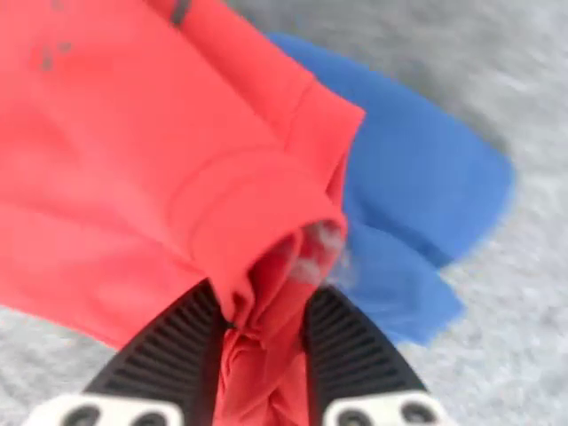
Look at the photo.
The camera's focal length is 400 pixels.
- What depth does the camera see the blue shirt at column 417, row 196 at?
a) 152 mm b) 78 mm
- a
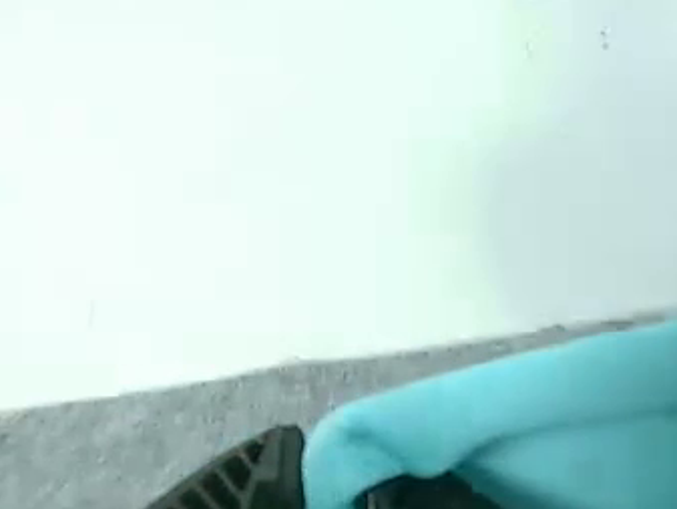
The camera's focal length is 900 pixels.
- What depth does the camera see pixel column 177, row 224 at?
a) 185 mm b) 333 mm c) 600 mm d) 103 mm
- b
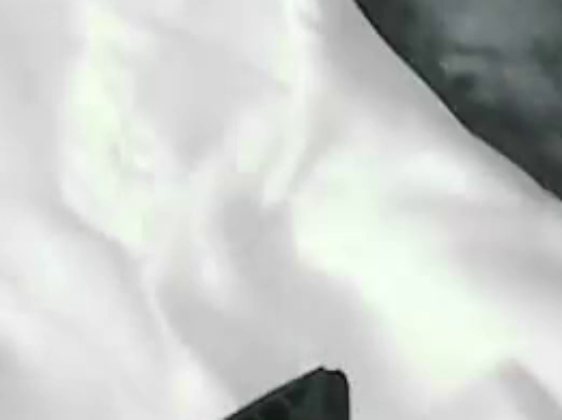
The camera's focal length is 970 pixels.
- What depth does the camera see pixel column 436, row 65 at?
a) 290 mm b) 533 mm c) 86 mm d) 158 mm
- d
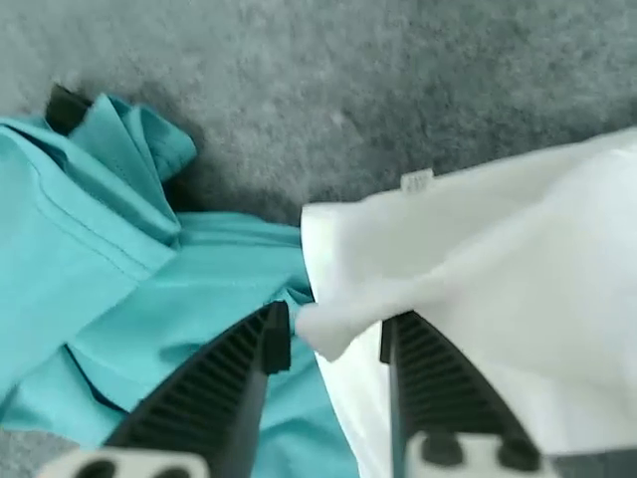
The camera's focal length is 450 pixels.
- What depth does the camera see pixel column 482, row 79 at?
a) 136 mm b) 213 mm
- b
